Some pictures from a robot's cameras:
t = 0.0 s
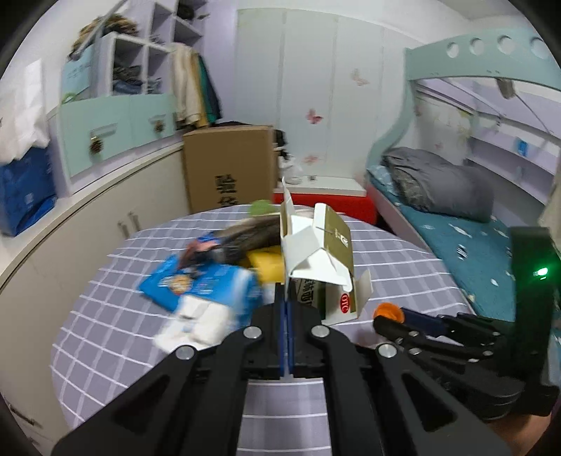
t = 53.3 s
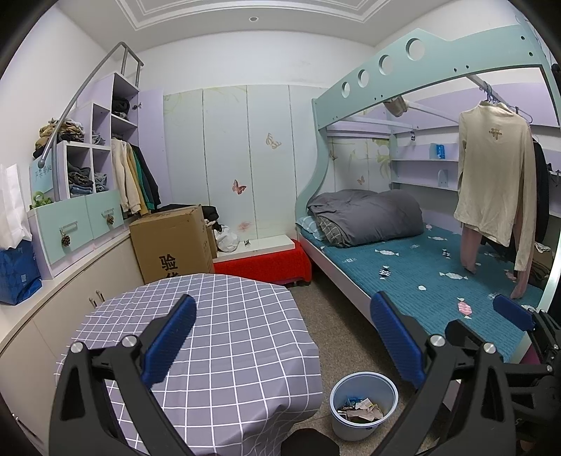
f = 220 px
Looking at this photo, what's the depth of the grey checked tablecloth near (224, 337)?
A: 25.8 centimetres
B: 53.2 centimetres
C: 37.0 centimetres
C

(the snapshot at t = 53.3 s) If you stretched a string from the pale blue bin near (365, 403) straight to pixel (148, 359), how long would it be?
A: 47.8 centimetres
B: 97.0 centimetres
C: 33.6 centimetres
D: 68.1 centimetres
B

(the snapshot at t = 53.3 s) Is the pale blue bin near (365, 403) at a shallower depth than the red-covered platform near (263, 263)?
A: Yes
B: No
A

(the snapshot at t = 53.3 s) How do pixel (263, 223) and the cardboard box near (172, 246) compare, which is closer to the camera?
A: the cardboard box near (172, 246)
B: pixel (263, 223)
A

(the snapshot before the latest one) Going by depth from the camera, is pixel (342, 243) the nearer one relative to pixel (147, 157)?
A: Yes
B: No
A

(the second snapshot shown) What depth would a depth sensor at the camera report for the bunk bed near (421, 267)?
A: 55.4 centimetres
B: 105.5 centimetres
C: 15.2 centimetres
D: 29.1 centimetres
B

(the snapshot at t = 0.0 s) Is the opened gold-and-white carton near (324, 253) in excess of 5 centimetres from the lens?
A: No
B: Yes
B

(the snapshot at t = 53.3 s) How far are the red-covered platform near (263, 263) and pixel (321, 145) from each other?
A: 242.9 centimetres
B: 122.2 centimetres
B

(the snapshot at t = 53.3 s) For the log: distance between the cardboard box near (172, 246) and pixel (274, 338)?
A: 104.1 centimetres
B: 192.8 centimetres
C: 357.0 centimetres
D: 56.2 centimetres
A

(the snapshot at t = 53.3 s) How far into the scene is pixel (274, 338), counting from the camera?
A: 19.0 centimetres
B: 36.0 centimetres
B

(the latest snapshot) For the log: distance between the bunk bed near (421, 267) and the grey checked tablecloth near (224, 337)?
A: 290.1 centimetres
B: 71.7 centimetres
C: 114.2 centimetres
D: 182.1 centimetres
C

